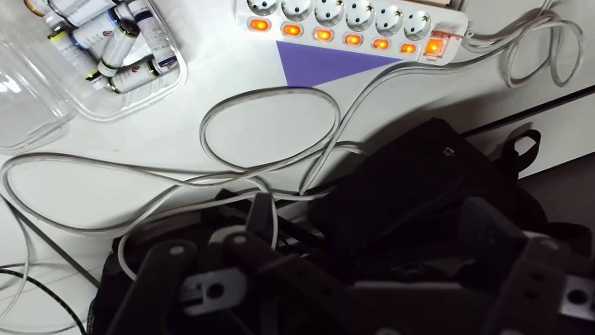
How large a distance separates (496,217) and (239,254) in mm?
98

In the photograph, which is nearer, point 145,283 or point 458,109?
point 145,283

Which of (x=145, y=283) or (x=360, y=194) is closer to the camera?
(x=145, y=283)

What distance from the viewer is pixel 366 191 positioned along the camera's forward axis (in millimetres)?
573

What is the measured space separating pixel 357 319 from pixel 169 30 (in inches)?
18.68

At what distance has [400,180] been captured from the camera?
1.770 ft

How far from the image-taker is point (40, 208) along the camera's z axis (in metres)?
0.571

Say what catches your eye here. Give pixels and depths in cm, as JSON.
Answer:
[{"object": "larger glowing switch", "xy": [434, 47], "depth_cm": 49.7}, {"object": "white power strip", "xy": [454, 22], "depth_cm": 47.8}]

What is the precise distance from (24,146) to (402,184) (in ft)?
1.802

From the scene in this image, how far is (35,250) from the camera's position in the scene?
2.013 ft

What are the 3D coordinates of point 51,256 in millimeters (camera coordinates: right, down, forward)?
(-434, 158, 629)

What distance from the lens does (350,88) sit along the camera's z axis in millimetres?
552

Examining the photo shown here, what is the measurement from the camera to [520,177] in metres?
0.747

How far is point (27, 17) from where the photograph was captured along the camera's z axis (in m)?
0.417

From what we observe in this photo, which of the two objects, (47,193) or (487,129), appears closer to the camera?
(47,193)

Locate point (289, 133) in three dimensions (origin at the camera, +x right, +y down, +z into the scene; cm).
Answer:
(-1.3, -5.5, 57.8)

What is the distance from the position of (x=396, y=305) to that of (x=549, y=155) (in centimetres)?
80.6

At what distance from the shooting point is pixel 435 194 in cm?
49.0
